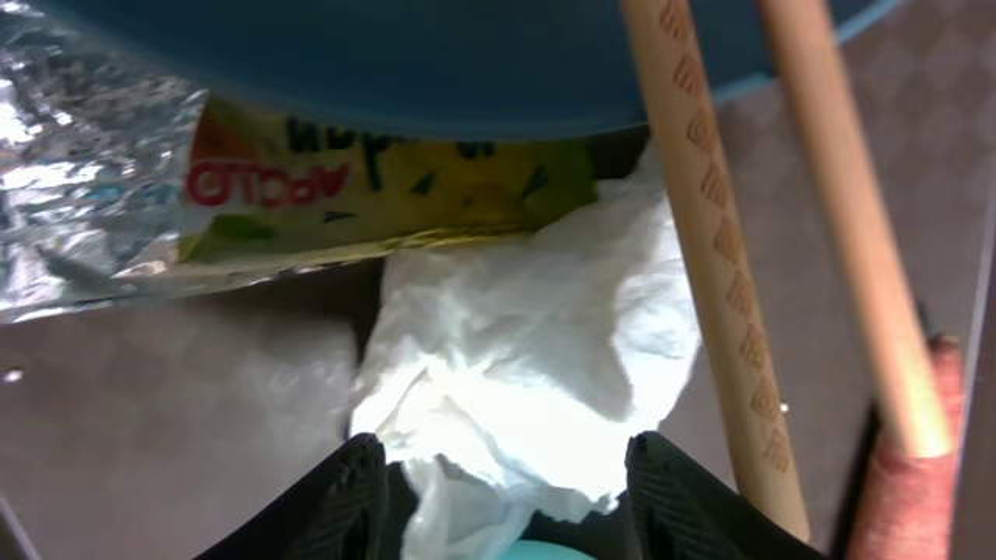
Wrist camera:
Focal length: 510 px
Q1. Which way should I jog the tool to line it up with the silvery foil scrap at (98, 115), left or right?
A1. My answer: left.

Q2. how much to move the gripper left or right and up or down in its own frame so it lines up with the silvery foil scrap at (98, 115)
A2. It's 6.9 centimetres to the left and 6.0 centimetres up in the gripper's frame.

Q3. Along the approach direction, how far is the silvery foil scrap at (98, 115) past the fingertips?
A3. It's 1.9 centimetres.

